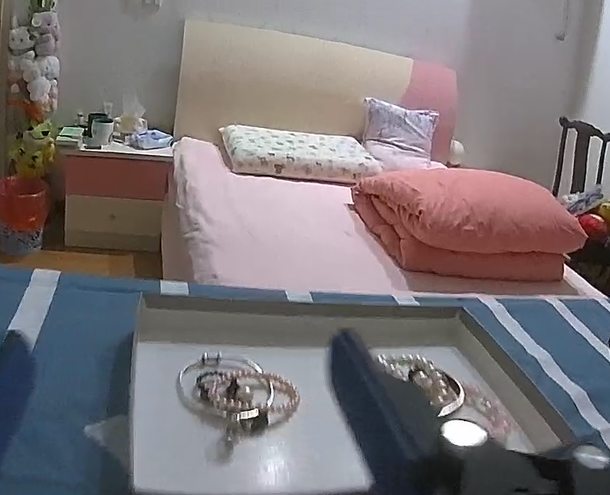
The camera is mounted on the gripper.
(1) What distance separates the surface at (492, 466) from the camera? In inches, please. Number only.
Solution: 3.1
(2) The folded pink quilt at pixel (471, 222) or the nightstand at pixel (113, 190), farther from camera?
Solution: nightstand
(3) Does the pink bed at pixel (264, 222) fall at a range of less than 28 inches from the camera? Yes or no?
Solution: no
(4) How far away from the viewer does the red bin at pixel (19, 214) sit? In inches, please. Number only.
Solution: 66.8
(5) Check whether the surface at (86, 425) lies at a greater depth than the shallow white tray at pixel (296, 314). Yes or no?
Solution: no
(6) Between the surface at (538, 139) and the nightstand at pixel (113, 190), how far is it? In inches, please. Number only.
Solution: 100.6
